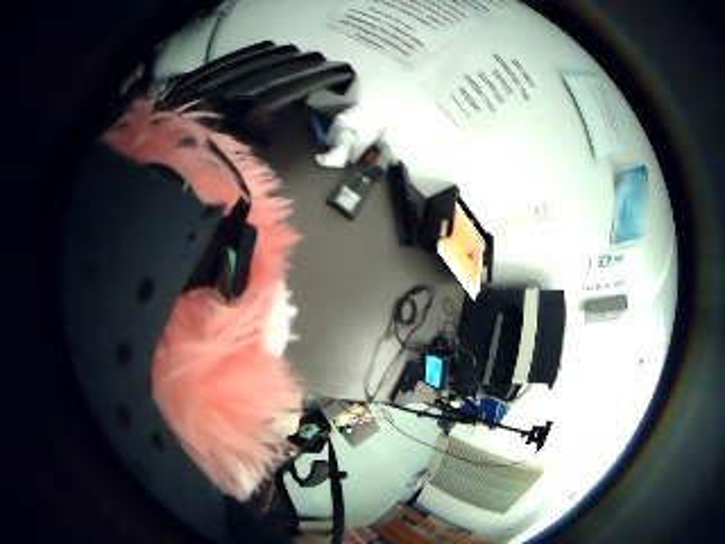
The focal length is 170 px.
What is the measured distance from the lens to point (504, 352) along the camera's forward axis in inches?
28.67

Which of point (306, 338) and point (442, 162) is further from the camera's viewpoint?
point (442, 162)

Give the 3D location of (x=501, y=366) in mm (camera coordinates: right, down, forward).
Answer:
(754, 586, 701)

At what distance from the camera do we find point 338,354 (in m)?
0.402

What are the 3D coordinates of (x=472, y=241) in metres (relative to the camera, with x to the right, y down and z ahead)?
(0.430, -0.087, 0.635)

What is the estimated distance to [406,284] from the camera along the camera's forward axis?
54.9 cm

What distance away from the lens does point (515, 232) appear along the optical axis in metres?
0.596

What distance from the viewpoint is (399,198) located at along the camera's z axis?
59.0cm

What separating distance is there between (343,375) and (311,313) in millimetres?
189

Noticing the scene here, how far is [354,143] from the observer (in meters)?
0.414

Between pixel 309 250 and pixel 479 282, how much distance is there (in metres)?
0.649

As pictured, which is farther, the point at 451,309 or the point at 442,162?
the point at 451,309

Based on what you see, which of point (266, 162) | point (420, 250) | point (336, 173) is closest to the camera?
point (266, 162)

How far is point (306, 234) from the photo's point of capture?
400 millimetres

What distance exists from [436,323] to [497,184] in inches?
21.95

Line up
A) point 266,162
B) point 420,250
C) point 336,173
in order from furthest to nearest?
1. point 420,250
2. point 336,173
3. point 266,162

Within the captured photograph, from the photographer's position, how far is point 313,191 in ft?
1.383

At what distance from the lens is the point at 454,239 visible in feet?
1.844

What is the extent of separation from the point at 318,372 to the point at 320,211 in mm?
409

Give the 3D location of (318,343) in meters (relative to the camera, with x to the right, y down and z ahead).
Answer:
(-0.120, 0.196, 0.380)

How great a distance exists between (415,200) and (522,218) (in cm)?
45.5

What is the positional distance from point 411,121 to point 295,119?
14.37 inches
